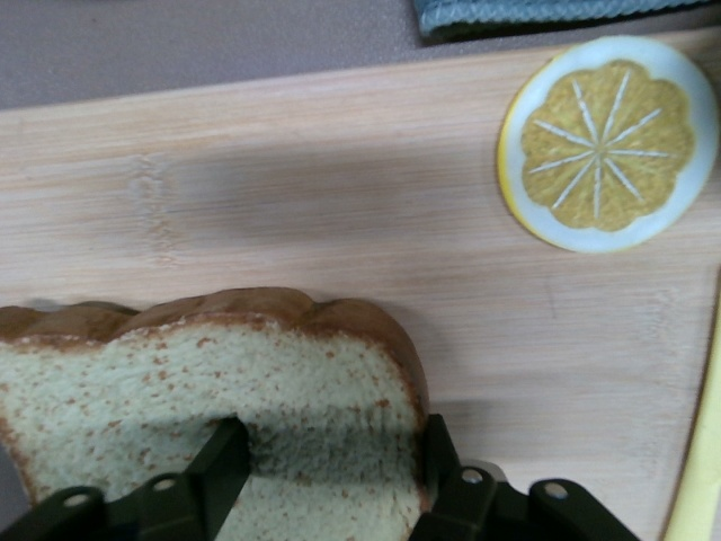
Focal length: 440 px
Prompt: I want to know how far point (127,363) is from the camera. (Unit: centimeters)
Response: About 12.9 centimeters

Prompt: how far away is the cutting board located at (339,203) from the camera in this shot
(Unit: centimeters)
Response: About 13.5 centimeters

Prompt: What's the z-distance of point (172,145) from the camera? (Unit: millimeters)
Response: About 133 millimeters

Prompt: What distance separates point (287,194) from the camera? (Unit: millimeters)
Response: About 135 millimeters

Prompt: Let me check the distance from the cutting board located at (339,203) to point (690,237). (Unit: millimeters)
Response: About 107 millimeters

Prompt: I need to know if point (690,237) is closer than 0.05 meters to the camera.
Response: No

